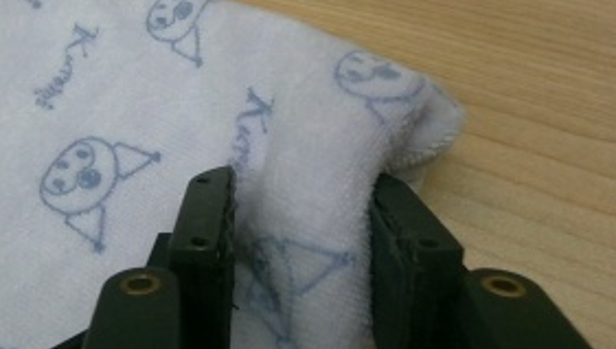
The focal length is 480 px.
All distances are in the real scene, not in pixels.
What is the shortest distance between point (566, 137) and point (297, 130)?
7.6 cm

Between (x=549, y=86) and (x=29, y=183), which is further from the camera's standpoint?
(x=549, y=86)

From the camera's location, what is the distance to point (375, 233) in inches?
3.07

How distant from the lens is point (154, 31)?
0.121 metres

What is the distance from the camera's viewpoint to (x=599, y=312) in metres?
0.106

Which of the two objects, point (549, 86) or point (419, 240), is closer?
point (419, 240)

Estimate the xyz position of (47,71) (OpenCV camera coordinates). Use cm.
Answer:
(-6.9, -2.7, 11.9)

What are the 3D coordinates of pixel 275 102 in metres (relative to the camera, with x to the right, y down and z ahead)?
(-0.008, -0.016, 0.105)

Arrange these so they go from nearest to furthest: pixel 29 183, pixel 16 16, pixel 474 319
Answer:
pixel 474 319 → pixel 29 183 → pixel 16 16

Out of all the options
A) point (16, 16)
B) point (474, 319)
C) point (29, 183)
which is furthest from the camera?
point (16, 16)

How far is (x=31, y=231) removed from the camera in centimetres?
10.0

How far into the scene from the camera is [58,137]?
0.110 meters

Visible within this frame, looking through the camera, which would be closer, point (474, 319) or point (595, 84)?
point (474, 319)

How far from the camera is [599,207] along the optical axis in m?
0.116

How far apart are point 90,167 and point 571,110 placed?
0.388 ft

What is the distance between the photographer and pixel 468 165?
12.3cm

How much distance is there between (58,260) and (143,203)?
22 mm

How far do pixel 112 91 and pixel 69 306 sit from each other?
0.057 m

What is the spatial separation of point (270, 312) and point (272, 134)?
32mm

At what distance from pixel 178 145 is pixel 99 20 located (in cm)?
4.8

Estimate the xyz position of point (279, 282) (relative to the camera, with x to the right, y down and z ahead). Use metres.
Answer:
(-0.005, 0.017, 0.076)

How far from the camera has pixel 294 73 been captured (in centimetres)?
10.6

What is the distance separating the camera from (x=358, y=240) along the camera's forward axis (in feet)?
0.256
